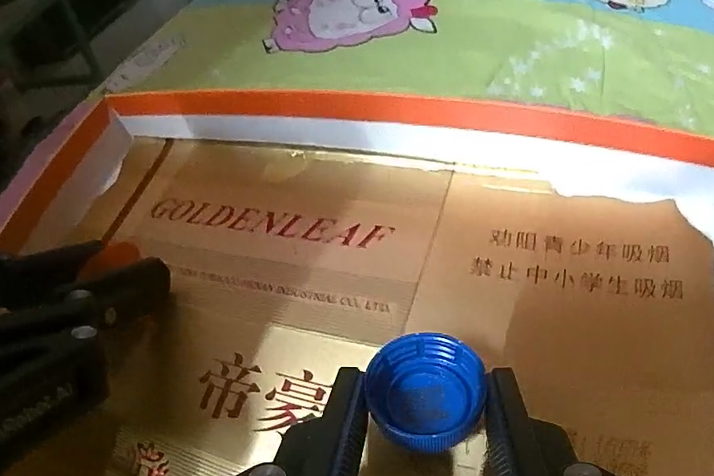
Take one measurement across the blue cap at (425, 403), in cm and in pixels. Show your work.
Real size ≈ 3.0 cm
Endpoints: (425, 332), (425, 453)
Apparent size = 453 - 332 = 121 px
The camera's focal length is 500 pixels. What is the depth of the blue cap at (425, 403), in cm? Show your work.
Distance from the camera = focal length × real size / apparent size = 500 × 3.0 / 121 = 12.4 cm
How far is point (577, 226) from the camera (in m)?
0.17
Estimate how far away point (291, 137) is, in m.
0.21
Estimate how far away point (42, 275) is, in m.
0.14
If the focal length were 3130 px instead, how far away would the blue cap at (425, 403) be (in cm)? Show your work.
Distance from the camera = focal length × real size / apparent size = 3130 × 3.0 / 121 = 77.6 cm
